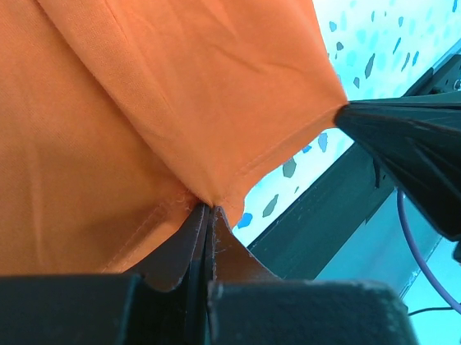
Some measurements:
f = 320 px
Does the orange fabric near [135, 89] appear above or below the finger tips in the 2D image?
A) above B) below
A

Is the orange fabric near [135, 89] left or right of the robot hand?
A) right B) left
B

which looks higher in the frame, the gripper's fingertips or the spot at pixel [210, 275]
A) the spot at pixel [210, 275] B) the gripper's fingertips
B

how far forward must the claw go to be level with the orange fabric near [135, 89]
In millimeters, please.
14 mm

